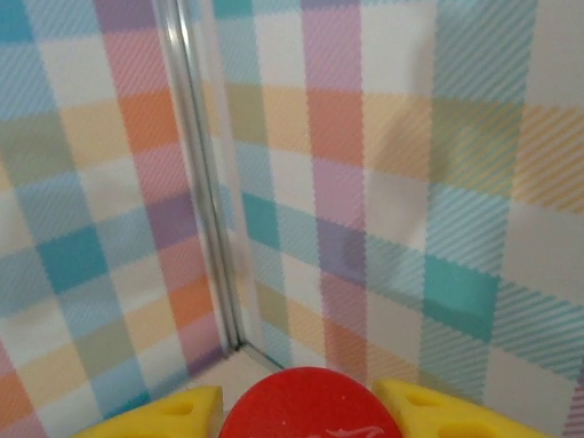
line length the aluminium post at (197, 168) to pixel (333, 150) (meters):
0.301
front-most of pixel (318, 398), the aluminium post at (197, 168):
pixel (318, 398)
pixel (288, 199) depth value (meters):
0.671
